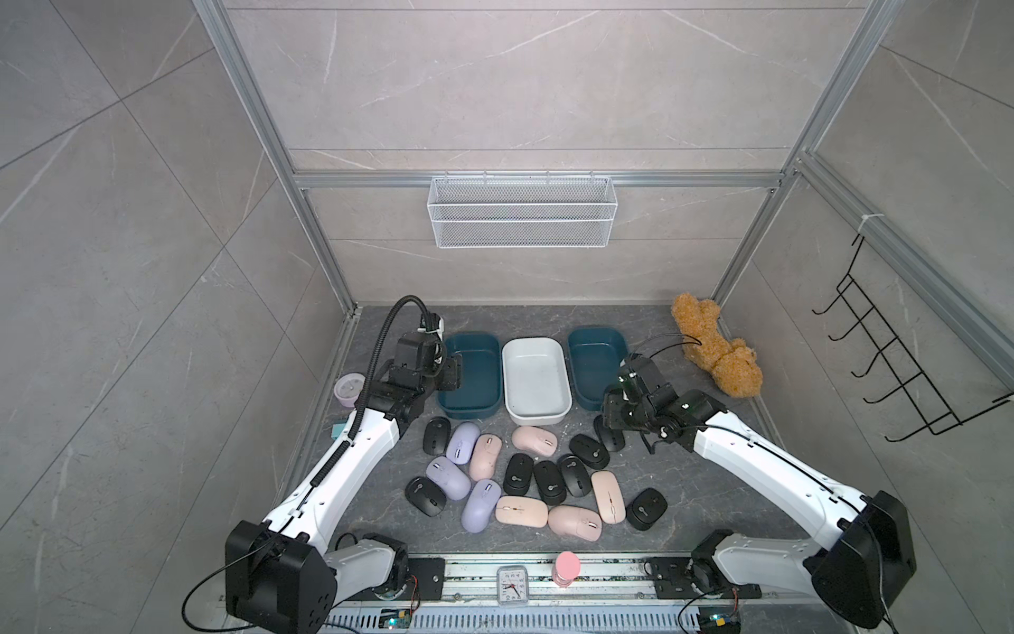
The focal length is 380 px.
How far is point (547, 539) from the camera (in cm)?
79.9
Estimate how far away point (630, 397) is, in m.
0.645
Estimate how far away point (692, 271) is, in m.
1.175
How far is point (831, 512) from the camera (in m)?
0.424
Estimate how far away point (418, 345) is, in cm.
59.1
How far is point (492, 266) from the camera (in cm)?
117.2
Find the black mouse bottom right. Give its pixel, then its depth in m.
(645, 506), 0.817 m
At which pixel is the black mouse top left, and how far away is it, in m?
(437, 434), 0.922 m
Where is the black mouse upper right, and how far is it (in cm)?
(588, 453), 89.9 cm
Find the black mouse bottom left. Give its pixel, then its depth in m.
(430, 499), 0.829 m
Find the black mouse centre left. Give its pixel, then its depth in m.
(519, 468), 0.871 m
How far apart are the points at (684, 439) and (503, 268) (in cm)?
76.2
